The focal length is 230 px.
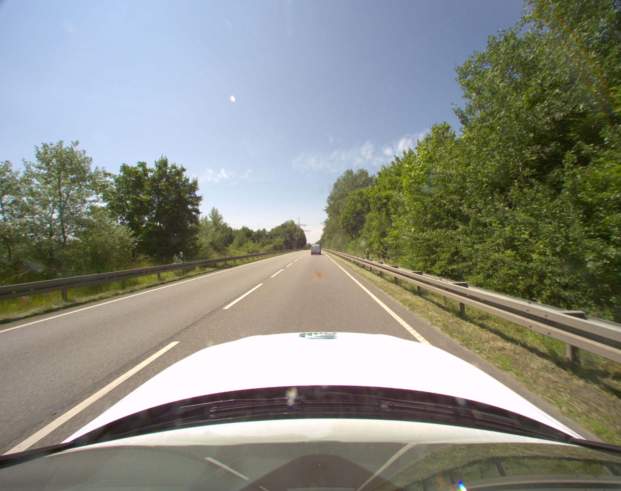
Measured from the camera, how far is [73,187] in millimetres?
11123

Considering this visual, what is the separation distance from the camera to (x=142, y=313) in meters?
5.49

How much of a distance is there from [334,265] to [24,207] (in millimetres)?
16217

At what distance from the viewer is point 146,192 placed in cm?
1665

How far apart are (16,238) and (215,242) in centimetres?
2265

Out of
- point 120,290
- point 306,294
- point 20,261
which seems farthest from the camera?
point 20,261

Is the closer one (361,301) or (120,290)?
(361,301)

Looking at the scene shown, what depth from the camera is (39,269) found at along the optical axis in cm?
999

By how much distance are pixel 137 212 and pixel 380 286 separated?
17.1 m

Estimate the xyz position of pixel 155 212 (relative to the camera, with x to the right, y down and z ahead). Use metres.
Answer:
(-12.64, -2.48, 18.47)

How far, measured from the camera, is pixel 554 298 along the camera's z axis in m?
5.36

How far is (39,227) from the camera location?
32.4 feet

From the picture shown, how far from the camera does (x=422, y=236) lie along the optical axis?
8794mm

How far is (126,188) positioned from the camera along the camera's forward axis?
17410mm

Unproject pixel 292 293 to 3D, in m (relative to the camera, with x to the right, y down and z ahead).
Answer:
(-0.73, 1.57, 7.50)

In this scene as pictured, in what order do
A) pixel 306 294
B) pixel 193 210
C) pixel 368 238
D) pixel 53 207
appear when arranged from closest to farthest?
pixel 306 294, pixel 53 207, pixel 193 210, pixel 368 238

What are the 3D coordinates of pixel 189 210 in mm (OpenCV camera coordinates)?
(-10700, -2796, 19840)

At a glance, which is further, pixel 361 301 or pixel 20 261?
pixel 20 261

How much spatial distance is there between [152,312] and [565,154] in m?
9.52

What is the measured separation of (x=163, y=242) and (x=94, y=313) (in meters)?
13.4

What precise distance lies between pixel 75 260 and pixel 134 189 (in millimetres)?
8424

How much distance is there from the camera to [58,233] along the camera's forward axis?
12.0 m

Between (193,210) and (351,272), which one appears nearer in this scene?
(351,272)
